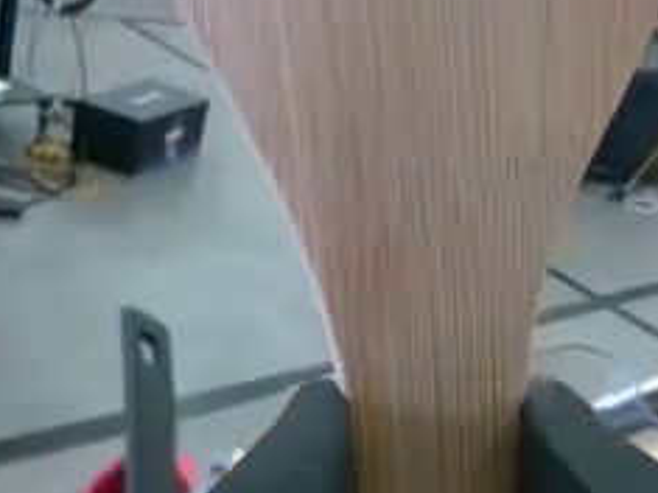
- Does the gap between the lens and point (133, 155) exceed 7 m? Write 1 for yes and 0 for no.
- 0
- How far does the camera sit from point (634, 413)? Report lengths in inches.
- I'd say 27.2 in.
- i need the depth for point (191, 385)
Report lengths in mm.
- It's 2162 mm away.
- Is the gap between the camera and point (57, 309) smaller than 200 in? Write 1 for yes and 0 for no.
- 1
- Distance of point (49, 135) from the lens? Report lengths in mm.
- Looks like 3217 mm.
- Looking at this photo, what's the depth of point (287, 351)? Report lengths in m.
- 2.390 m.
